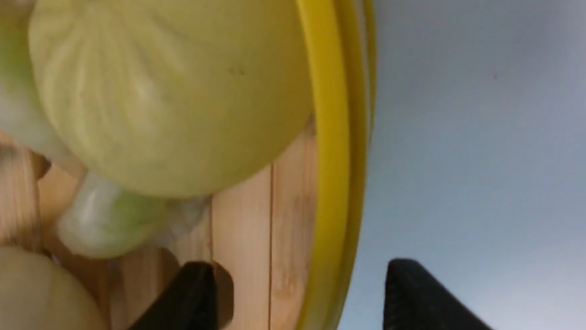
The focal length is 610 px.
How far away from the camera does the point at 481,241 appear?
0.525 ft

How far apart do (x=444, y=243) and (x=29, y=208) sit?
4.12 inches

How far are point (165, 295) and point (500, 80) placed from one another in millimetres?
94

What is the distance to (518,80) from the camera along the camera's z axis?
0.476 feet

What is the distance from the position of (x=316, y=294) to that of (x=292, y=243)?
3.4cm

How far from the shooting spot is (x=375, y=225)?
16.3cm

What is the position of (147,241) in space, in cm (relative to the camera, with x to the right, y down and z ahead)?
(-3.4, 1.8, 14.1)

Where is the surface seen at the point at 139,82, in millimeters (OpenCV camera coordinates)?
(-22, -12, 87)

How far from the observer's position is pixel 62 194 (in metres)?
0.139

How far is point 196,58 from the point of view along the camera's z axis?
0.087 meters

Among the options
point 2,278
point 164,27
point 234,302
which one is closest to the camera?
point 164,27

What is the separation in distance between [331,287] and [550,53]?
3.16 inches

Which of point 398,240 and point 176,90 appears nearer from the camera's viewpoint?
point 176,90

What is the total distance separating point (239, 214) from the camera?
0.137 meters

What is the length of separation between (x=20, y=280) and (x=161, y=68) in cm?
6.4

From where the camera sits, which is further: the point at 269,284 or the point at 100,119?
the point at 269,284

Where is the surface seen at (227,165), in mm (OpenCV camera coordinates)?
(-10, 0, 96)

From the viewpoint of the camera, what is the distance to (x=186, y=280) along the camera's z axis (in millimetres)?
105

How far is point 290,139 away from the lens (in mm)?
102

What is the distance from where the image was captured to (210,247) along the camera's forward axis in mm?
142

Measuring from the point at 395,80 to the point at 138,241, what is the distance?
0.235 ft

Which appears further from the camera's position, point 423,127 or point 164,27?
point 423,127

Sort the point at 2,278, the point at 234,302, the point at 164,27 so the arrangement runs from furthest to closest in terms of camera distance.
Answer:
1. the point at 234,302
2. the point at 2,278
3. the point at 164,27
